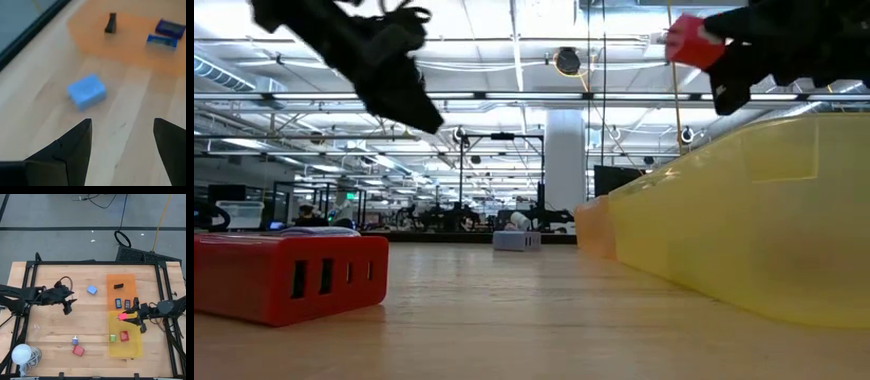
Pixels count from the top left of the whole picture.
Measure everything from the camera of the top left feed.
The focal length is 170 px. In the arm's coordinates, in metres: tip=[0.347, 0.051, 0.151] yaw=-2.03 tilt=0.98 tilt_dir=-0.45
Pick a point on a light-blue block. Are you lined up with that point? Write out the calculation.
Light-blue block: at (88, 91)
Where the gripper would land if lowered straight down: (117, 175)
Gap right in the image ≈ -0.046 m
Gap up in the image ≈ 0.122 m
Image right, in the arm's axes = (cos(yaw), sin(yaw)) = (cos(-2.03), sin(-2.03)) = (-0.443, -0.896)
Image up, in the arm's axes = (-sin(yaw), cos(yaw)) = (0.896, -0.443)
Move = gap right × image right + gap up × image up = -0.046 × (-0.443, -0.896) + 0.122 × (0.896, -0.443) = (0.130, -0.013) m
New position = tip + move = (0.347, 0.051) + (0.130, -0.013) = (0.477, 0.038) m
Distance to move = √(0.130² + (-0.013)²) = 0.131 m
Lined up (within 0.02 m)? 0.131 ≥ 0.02, so no
